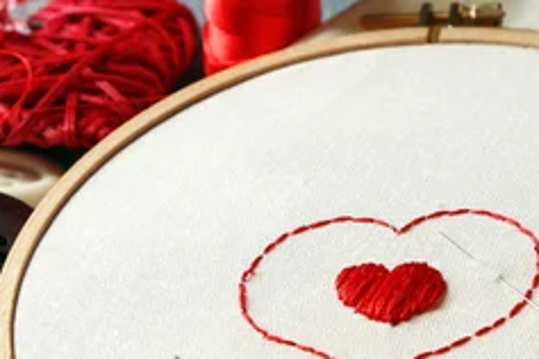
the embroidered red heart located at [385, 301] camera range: 19.1 in
